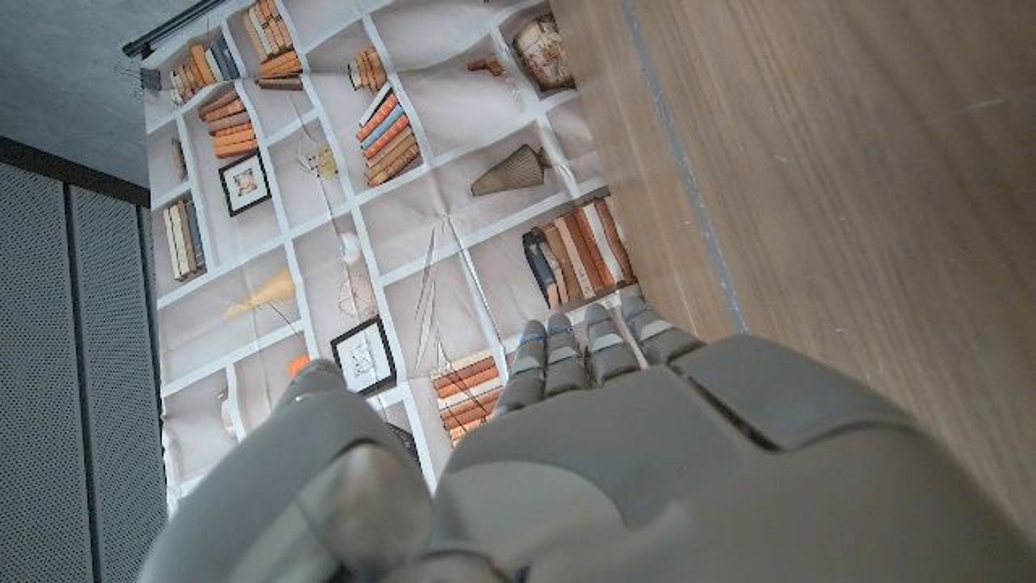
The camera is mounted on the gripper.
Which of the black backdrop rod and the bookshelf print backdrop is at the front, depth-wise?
The bookshelf print backdrop.
